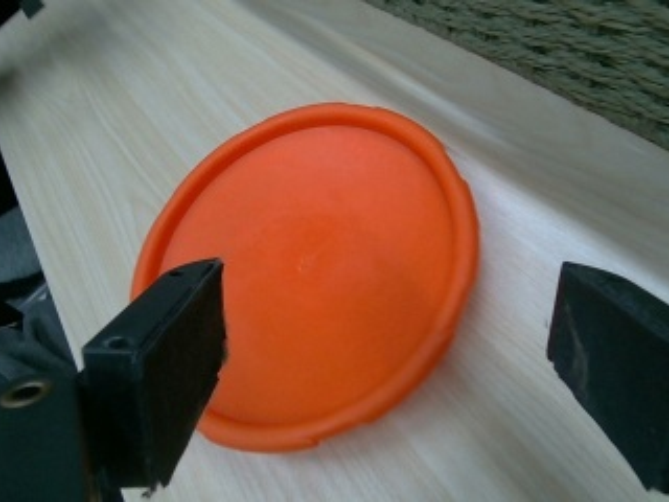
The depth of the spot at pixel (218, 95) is 281 millimeters.
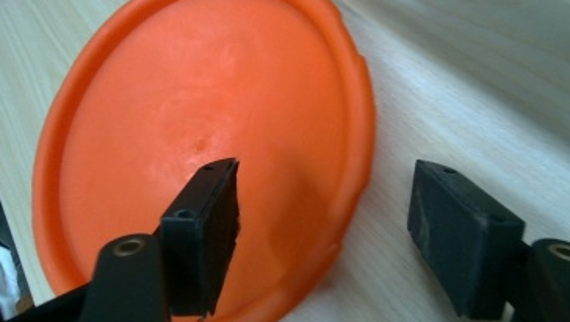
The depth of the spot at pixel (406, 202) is 109 millimeters.
